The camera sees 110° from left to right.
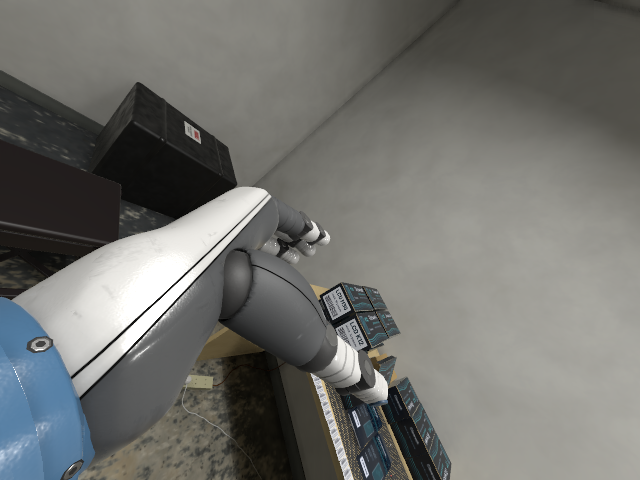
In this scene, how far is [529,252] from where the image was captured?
100.0 centimetres

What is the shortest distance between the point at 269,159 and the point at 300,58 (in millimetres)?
794

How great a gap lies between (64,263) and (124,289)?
4.476 ft

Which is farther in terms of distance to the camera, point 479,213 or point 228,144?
point 228,144

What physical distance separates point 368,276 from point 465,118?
42.59 inches

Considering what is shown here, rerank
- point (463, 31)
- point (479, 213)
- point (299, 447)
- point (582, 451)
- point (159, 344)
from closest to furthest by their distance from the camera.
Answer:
point (159, 344) → point (582, 451) → point (479, 213) → point (299, 447) → point (463, 31)

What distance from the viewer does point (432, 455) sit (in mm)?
793

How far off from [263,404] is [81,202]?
4.318ft

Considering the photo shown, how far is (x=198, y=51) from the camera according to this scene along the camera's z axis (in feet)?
4.346

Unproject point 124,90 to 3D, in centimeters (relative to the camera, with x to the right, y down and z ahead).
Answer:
(-115.7, -88.5, 134.5)

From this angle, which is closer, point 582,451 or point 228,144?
point 582,451

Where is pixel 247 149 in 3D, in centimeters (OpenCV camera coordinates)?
(-61.0, -76.1, 191.1)

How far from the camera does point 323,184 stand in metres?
1.749

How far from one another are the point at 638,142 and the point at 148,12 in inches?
90.42

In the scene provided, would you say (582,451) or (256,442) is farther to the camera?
(256,442)

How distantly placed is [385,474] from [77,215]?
119.8 cm

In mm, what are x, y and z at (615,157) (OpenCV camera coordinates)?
(1231, -344, 947)

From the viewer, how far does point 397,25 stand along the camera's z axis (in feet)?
5.186

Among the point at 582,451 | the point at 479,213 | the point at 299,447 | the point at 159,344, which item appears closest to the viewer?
the point at 159,344

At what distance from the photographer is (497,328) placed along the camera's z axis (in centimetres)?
98.1

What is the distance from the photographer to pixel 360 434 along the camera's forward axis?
2.203ft

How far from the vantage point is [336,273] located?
146.4 cm

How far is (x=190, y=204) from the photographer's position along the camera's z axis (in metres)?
1.519
